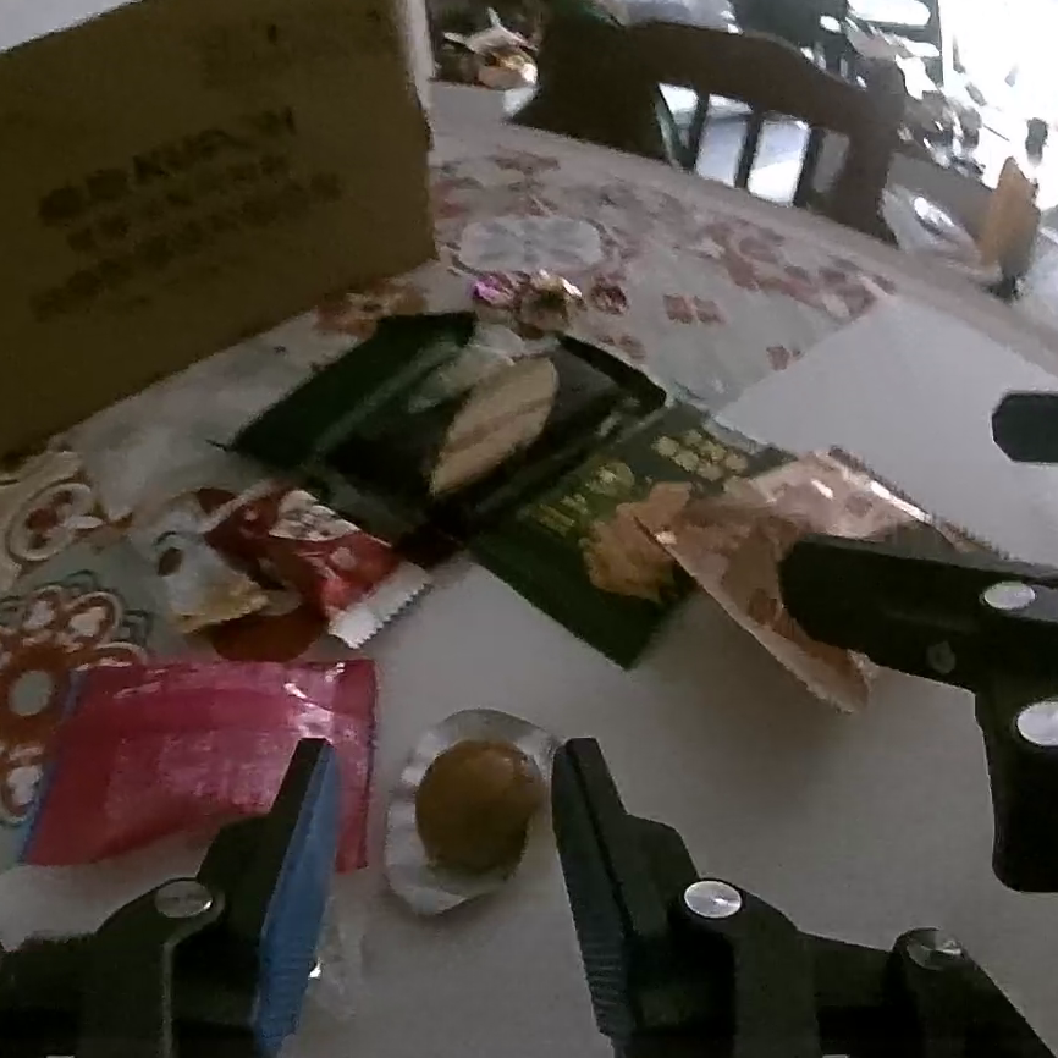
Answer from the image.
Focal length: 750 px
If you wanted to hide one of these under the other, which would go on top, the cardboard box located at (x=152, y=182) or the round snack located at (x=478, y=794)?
The cardboard box.
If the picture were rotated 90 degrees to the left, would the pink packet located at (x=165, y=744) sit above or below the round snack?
Below.
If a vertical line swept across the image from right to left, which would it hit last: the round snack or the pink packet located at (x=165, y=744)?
The pink packet.
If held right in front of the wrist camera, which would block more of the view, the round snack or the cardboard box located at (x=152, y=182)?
The cardboard box.
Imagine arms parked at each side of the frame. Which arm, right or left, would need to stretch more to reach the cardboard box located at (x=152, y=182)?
Right.
